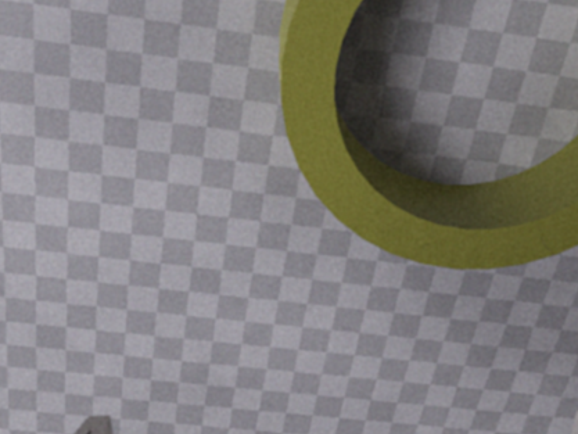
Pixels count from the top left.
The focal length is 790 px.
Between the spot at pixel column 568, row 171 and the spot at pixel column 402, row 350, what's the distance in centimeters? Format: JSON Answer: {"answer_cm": 7.7}
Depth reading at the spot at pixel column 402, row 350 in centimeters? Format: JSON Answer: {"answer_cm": 24.5}
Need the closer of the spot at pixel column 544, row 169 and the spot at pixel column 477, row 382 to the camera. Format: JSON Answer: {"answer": "spot at pixel column 544, row 169"}
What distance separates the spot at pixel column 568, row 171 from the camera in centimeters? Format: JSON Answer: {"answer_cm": 20.3}
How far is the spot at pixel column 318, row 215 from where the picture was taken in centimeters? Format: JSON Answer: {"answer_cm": 22.0}
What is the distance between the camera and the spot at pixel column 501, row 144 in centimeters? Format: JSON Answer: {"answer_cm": 21.1}
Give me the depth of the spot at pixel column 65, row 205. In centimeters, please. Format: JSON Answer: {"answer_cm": 21.6}
